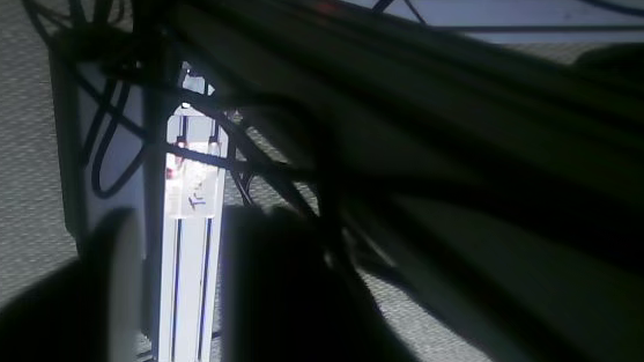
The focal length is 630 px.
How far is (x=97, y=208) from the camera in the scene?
54.8cm

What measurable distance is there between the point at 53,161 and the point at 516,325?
0.526 m

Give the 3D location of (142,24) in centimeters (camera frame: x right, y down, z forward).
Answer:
(-14.7, -12.7, 52.0)

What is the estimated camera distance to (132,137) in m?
0.541

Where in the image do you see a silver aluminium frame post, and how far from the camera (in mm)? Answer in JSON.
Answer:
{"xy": [190, 260], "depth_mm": 606}

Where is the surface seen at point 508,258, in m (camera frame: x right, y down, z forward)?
(0.043, 0.019, 0.159)

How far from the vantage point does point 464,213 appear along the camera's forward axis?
0.563ft

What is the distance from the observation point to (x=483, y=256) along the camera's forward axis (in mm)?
165

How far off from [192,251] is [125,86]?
0.566ft

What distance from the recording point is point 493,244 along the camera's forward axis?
0.163 meters

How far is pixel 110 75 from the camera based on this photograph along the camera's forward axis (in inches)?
20.44

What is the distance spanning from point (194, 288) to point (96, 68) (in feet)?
0.768

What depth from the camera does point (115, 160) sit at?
54.1 cm

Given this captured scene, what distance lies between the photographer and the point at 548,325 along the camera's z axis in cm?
14.9
